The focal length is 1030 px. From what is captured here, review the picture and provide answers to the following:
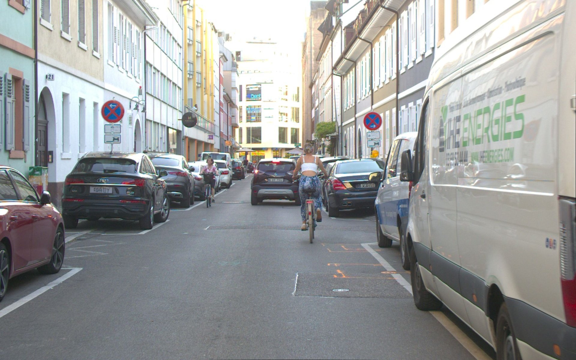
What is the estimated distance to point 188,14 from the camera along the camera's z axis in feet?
226

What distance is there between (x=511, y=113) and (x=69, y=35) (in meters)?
25.6

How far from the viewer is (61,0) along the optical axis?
2899 centimetres

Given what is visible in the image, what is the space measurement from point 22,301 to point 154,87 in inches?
1509

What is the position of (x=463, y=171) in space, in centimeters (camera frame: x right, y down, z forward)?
(126, -4, 727)

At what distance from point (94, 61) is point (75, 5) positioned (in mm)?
3055

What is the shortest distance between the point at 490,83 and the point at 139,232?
51.1 ft

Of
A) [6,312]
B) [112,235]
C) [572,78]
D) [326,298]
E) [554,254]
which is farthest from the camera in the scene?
[112,235]

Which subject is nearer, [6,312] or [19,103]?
[6,312]

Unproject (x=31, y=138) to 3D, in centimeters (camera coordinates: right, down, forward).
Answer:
(-631, -94, 2544)

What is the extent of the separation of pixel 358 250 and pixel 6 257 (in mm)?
7624

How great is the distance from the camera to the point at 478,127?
681 centimetres

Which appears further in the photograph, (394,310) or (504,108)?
(394,310)

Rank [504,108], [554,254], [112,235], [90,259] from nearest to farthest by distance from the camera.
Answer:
[554,254]
[504,108]
[90,259]
[112,235]

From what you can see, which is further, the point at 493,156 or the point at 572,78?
the point at 493,156

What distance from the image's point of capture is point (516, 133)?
5589 millimetres

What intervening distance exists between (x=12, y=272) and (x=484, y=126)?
599 centimetres

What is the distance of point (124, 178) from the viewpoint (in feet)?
69.1

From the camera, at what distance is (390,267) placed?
47.7 ft

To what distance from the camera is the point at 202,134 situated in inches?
3126

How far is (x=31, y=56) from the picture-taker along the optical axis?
25257mm

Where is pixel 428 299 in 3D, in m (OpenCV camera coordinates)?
(1.39, 1.20, 10.07)

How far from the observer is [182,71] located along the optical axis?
63446 millimetres
